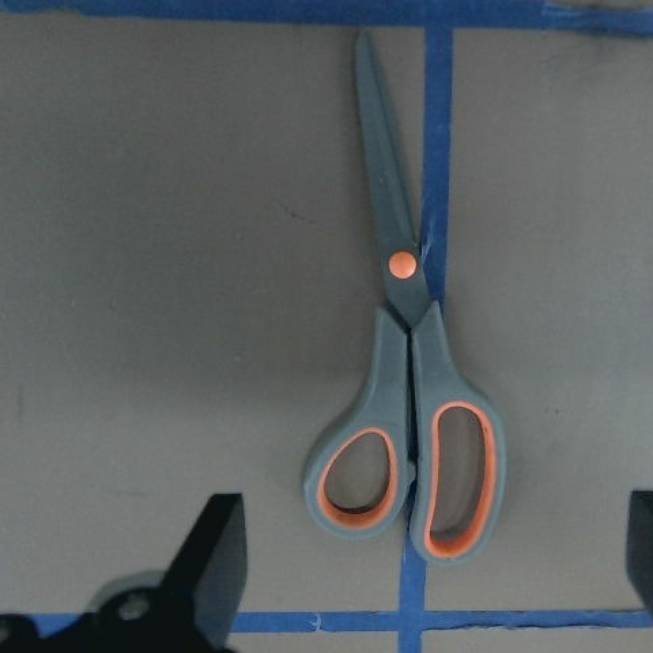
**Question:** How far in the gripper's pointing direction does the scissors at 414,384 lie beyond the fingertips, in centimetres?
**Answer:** Approx. 8.1 centimetres

